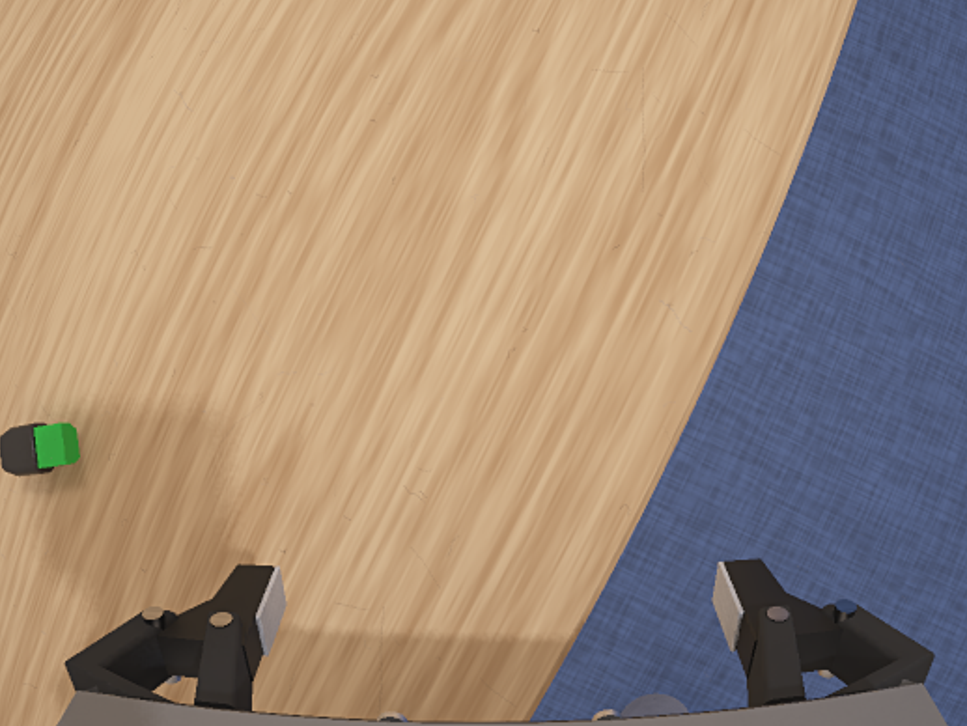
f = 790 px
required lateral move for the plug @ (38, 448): left
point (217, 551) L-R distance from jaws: left 8.5cm
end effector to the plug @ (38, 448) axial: 6.3cm
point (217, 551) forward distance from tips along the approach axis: 5.0cm
